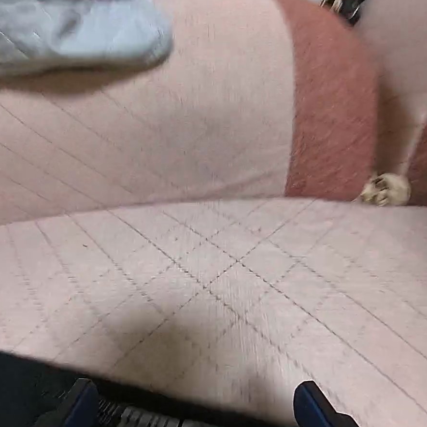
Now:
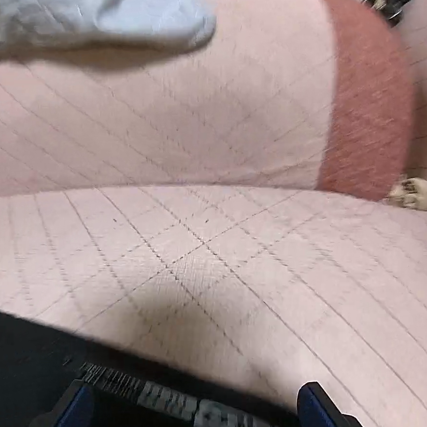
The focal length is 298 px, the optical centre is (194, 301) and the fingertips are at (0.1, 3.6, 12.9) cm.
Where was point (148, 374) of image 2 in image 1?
[129, 399]
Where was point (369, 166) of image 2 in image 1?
[337, 168]
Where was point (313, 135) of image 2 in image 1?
[278, 142]
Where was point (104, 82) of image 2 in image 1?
[66, 107]
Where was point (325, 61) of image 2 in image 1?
[284, 66]
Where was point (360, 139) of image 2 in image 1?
[325, 141]
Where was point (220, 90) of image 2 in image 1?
[180, 106]
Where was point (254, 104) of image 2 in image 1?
[216, 117]
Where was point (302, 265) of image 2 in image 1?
[276, 275]
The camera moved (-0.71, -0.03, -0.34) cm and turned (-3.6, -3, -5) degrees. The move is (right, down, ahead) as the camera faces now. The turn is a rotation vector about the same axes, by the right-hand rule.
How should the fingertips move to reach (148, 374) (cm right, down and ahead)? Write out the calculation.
Same point in image 1: (129, 399)
Lens distortion: too large to triangulate
Estimated depth ≈ 16.1 cm
Right of the camera ≈ -2.6 cm
Down from the camera ≈ 4.1 cm
Offset = (right, down, depth) - fingertips = (-2.6, 4.1, 16.1) - (0.1, 3.6, 12.9) = (-2.7, 0.5, 3.2) cm
Would the fingertips close on that exact spot? no
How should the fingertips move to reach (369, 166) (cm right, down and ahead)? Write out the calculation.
Same point in image 1: (337, 168)
Lens distortion: too large to triangulate
Estimated depth ≈ 22.9 cm
Right of the camera ≈ 16.8 cm
Down from the camera ≈ -13.0 cm
Offset = (right, down, depth) - fingertips = (16.8, -13.0, 22.9) - (0.1, 3.6, 12.9) = (16.7, -16.6, 10.0) cm
Would the fingertips close on that exact spot? no
